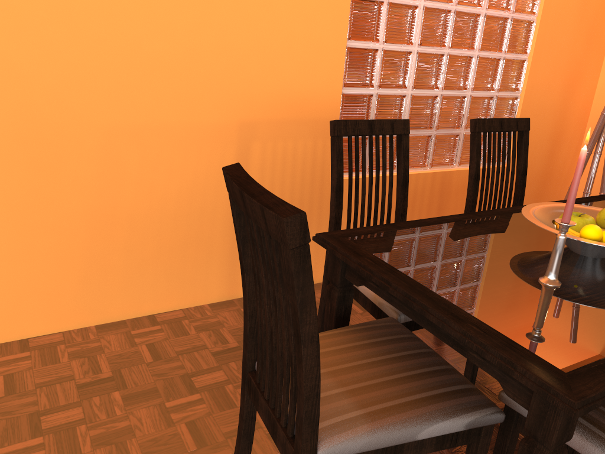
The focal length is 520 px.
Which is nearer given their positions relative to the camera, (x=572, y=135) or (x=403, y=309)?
(x=403, y=309)

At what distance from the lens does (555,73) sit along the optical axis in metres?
2.65

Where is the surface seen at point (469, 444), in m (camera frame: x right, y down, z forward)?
(0.32, 0.41, 1.00)

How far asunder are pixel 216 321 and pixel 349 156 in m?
0.82

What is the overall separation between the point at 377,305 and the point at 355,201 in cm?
37

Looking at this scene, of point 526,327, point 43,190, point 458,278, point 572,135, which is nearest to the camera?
point 526,327

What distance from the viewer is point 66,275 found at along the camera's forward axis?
69.0 inches

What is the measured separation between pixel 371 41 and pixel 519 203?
84cm

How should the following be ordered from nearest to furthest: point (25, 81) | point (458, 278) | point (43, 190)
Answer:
1. point (458, 278)
2. point (25, 81)
3. point (43, 190)

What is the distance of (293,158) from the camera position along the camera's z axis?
2.04m

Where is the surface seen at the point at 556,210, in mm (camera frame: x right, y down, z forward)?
(667, -43, 1373)

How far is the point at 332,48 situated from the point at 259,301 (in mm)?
1304

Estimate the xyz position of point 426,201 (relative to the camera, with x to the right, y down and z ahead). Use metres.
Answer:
(0.59, -0.12, 2.49)

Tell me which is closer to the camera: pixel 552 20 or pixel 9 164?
pixel 9 164

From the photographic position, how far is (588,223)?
4.05 feet

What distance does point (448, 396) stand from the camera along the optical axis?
97 centimetres

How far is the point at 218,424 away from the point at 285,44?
128 cm

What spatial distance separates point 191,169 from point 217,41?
442 millimetres

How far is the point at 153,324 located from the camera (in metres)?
1.90

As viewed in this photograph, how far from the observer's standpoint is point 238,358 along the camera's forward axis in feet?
5.70

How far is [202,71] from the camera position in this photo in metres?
1.75

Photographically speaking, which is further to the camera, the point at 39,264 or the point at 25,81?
the point at 39,264

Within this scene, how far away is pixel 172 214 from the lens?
1870mm
